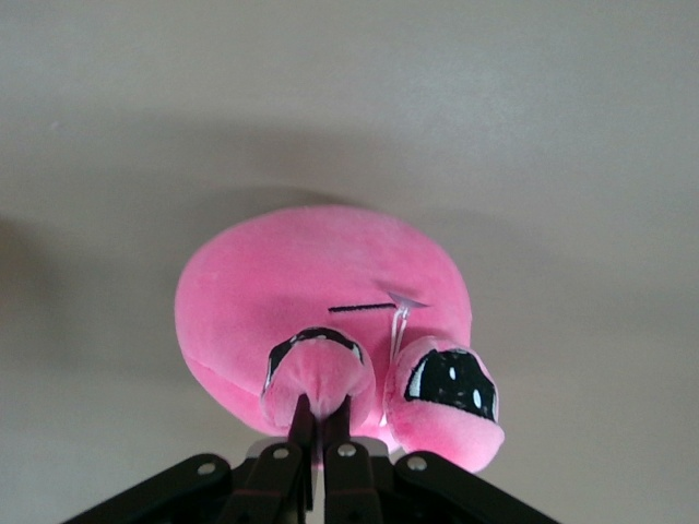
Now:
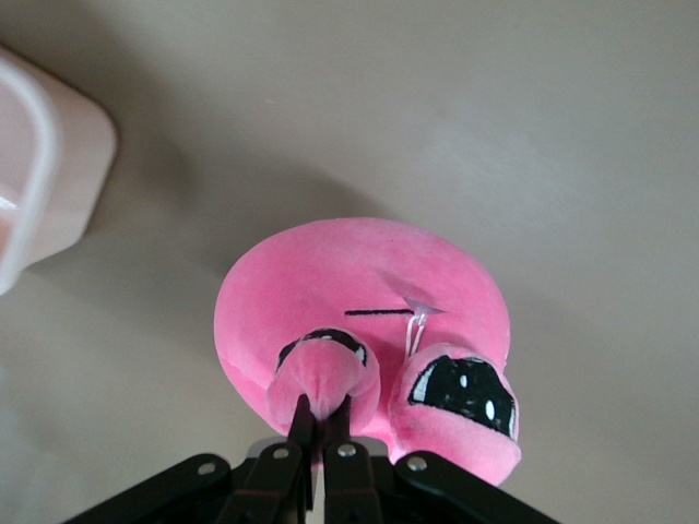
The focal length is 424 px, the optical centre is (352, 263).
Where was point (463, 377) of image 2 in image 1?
moved
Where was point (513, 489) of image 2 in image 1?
[547, 465]
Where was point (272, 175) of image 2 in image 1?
[95, 212]
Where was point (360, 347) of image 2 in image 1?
moved
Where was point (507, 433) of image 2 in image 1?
moved
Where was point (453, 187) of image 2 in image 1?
[302, 138]
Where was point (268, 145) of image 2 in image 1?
[72, 181]
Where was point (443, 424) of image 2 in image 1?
moved
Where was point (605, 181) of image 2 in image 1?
[490, 47]
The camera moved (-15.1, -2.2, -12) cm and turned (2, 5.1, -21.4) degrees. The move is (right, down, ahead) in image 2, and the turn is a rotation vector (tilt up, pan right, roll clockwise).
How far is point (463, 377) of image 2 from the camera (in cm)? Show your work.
Match in image 1: it moved, so can't triangulate
Estimated depth ≈ 18.1 cm
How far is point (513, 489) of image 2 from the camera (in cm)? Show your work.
Match in image 1: (547, 465)
Lens distortion: small
Corrected for the turn = (547, 465) rotated by (-2, -5.1, 21.4) degrees = (419, 528)
Shift in x = 419 − 513 = -94 px
Pixels from centre = 419 − 352 = 67 px
Depth = (focal length × move right − pixels from centre × move ahead) / shift = (424 × (-15.1) − 67 × (-12)) / (-94) = (-6402.4 − (-804)) / (-94) = -5598.4 / (-94) = 59.6 cm
